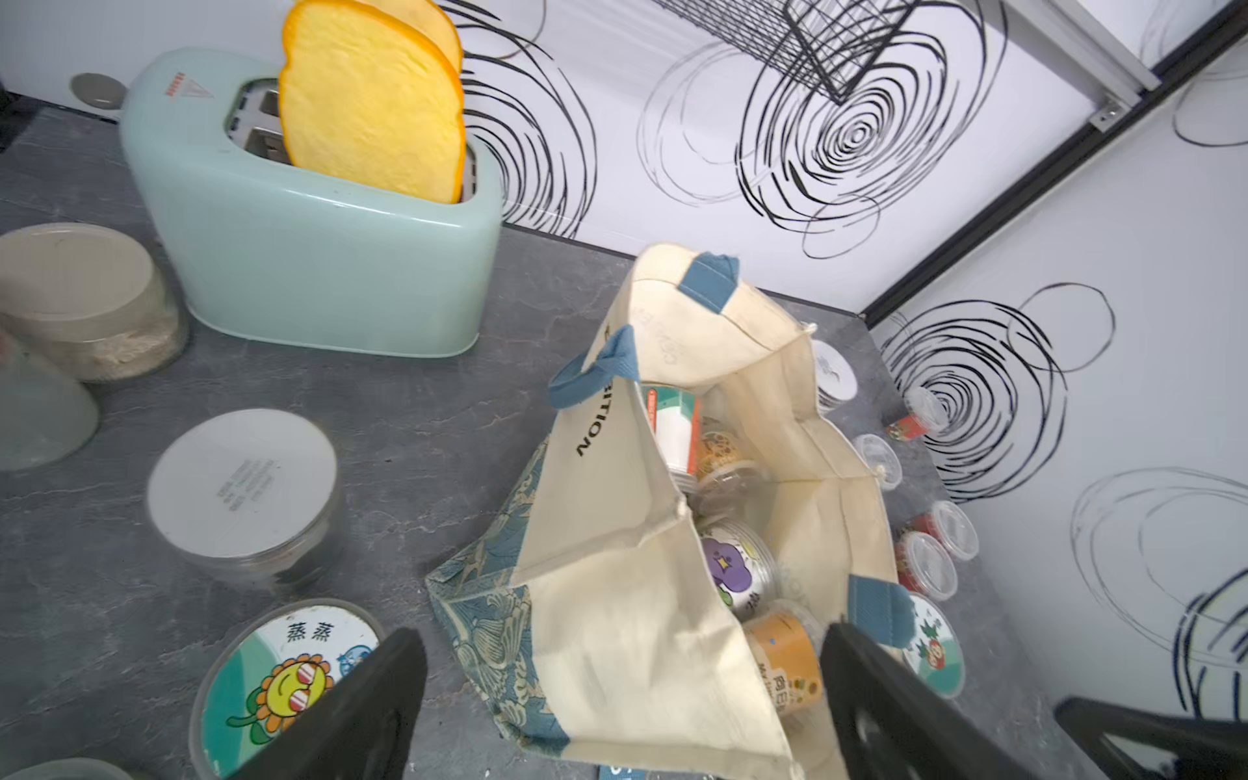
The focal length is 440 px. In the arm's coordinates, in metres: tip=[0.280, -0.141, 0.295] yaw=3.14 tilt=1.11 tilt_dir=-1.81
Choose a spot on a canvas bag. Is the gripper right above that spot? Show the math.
Canvas bag: pixel (600, 645)
Spot straight below the gripper: (447, 688)
Gap right in the picture ≈ 0.061 m
Gap up in the picture ≈ 0.015 m
Picture right, in the arm's axes = (cos(yaw), sin(yaw)) = (cos(3.14), sin(3.14)) = (-1.000, 0.002)
Picture up, in the arm's axes = (-sin(yaw), cos(yaw)) = (-0.002, -1.000)
Move = gap right · picture right + gap up · picture up = 0.061 · (-1.000, 0.002) + 0.015 · (-0.002, -1.000) = (-0.061, -0.015) m
New position = tip + move = (0.280, -0.141) + (-0.061, -0.015) = (0.219, -0.156) m
Distance to move = √((-0.061)² + (-0.015)²) = 0.063 m
Lined up (within 0.02 m)? 0.063 ≥ 0.02, so no
